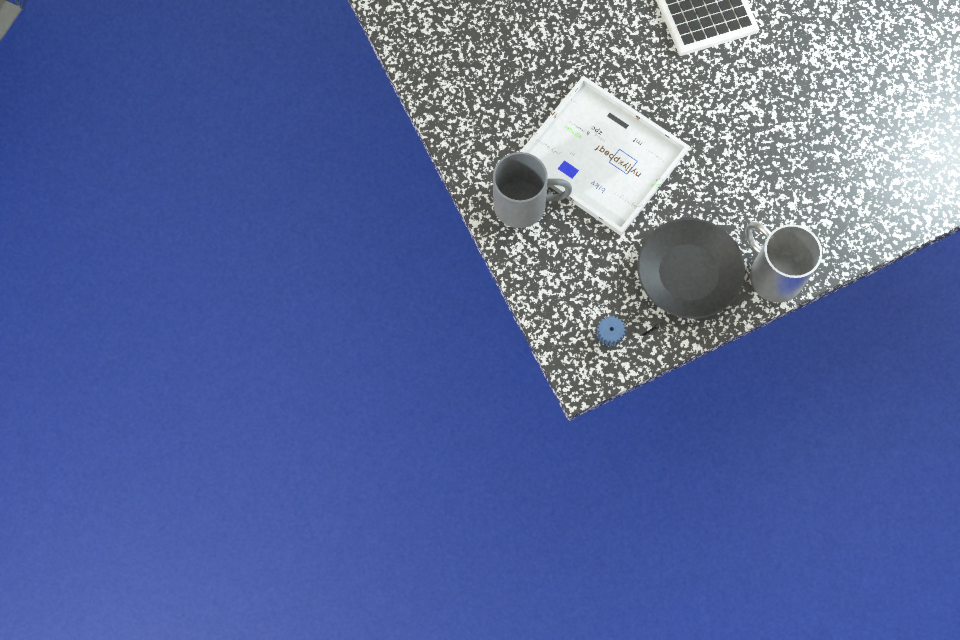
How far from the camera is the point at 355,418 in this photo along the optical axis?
8.571ft

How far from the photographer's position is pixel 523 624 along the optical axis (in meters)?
2.47

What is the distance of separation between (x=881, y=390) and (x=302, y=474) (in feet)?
4.18

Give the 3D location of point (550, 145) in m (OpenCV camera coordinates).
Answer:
(0.107, -0.264, 1.804)

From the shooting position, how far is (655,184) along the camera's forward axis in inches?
69.66

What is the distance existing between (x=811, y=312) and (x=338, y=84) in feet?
4.03

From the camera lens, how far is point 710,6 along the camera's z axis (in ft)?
6.09

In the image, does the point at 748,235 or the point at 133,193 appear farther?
the point at 133,193

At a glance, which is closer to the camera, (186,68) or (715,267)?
(715,267)

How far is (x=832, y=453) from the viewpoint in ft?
8.42

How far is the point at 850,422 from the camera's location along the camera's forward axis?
8.488ft

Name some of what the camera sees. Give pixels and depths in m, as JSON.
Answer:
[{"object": "gear", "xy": [611, 331], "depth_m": 1.694}, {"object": "plate", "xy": [691, 268], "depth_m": 1.738}]

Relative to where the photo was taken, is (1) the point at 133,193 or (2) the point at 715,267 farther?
(1) the point at 133,193

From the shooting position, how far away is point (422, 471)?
2573 millimetres

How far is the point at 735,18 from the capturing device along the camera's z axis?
185.2 cm

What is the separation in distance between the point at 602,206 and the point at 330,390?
1052 millimetres

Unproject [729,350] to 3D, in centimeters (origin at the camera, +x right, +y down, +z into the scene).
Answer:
(55.2, 6.8, 264.2)

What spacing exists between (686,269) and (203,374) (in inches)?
51.43
